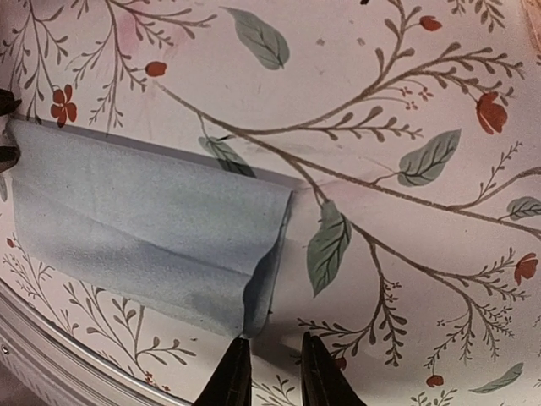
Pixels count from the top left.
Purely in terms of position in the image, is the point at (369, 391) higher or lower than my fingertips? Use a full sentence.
The point at (369, 391) is lower in the image.
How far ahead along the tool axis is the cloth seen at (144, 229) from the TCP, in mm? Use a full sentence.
Projected onto the approach axis, the distance from the fingertips to the cloth seen at (144, 229) comes to 19 millimeters.
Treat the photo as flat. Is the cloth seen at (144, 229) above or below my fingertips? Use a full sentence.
In the photo, the cloth seen at (144, 229) is above the fingertips.
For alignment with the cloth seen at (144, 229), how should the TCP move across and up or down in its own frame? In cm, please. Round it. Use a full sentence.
In gripper coordinates, pointing the fingers straight at the cloth seen at (144, 229) calls for a shift of 5 centimeters left and 4 centimeters up.
